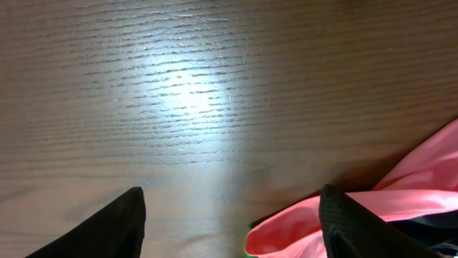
Q: I want to know how far the salmon-pink shirt @ (436, 180) is from the camera. Round it. Reply in plain English.
A: Roughly 7 inches from the viewpoint.
Q: How far should you strafe to line up with the salmon-pink shirt @ (436, 180)? Round it. Reply in plain English.
A: Something like 6 inches right.
